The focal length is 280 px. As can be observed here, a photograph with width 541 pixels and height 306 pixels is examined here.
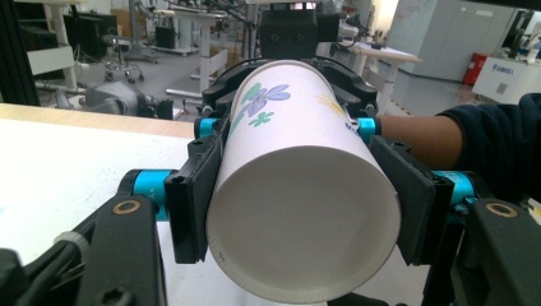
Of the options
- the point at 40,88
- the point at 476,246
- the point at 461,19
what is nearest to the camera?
the point at 476,246

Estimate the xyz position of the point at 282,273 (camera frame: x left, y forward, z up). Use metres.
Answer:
(-0.004, 0.082, -0.036)

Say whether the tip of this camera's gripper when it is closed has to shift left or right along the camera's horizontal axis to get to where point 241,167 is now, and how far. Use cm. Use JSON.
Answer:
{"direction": "left", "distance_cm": 1.8}

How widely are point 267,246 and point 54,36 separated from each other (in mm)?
3014

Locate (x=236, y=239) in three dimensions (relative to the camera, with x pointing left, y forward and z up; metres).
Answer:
(0.009, 0.078, -0.025)

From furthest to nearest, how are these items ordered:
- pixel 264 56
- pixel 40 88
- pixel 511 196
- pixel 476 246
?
pixel 40 88, pixel 511 196, pixel 264 56, pixel 476 246

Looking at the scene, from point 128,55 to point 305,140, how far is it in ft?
14.757

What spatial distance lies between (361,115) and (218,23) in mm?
1420

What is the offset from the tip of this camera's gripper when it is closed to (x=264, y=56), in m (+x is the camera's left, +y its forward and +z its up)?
(0.014, 0.091, 0.077)

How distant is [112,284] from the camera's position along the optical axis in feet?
0.152

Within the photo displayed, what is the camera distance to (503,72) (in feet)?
11.378

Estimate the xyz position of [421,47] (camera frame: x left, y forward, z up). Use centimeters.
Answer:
(-254.6, 460.2, 174.0)

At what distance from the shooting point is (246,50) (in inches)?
69.83

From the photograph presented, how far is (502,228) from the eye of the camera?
0.058 m

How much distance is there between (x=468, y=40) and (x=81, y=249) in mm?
5869

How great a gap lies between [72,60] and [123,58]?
1.337 m

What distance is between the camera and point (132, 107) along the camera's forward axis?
179.7 centimetres

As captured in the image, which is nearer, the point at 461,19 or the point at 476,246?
the point at 476,246

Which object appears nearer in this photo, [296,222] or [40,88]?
[296,222]

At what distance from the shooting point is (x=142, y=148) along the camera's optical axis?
1.396ft

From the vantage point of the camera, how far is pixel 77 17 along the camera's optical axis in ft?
10.663

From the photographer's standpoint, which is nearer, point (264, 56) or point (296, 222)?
point (296, 222)

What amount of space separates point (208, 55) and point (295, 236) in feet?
8.852

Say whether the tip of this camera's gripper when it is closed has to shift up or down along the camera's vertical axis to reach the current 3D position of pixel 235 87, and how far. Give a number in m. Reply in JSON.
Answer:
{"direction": "up", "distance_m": 0.053}

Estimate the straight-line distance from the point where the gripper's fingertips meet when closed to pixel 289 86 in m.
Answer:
0.035

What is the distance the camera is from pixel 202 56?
252.7cm

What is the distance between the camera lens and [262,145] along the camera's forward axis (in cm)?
7.4
